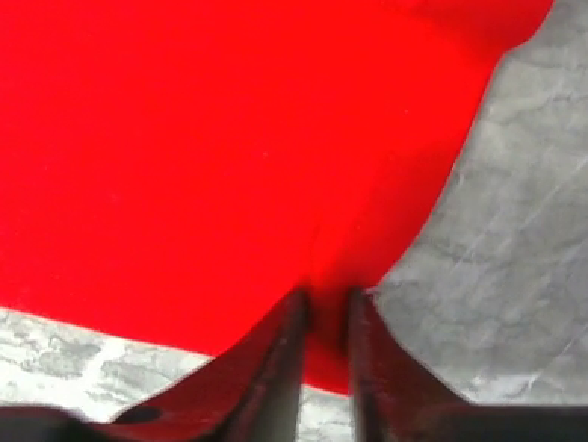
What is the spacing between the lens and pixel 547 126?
0.416 ft

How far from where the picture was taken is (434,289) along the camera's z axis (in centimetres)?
14.7

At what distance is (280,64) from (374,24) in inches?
0.82

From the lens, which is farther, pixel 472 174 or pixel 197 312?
pixel 197 312

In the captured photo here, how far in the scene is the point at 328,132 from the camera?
13.0cm

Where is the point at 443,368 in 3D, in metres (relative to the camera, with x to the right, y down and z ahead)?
(0.041, 0.040, 0.158)

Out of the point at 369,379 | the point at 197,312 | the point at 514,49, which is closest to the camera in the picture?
the point at 369,379

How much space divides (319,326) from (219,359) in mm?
55

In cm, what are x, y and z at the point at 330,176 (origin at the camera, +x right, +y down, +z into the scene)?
(0.8, -1.0, 13.5)

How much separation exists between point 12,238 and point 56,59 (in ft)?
0.155

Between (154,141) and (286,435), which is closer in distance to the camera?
(286,435)

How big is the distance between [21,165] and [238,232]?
5.1 cm

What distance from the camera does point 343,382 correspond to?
0.160 meters

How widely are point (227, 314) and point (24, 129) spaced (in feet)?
0.208

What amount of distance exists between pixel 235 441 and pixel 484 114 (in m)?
0.091

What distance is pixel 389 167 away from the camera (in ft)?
0.435

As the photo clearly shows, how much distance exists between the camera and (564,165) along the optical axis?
0.427 ft

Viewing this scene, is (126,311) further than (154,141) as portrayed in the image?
Yes

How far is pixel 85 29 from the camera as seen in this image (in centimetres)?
12.6

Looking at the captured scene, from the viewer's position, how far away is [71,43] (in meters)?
0.128

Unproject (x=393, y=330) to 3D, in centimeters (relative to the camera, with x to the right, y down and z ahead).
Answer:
(2.6, 2.9, 15.4)

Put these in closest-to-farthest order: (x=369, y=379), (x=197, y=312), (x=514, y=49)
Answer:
(x=369, y=379) → (x=514, y=49) → (x=197, y=312)

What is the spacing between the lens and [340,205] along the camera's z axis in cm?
13.7
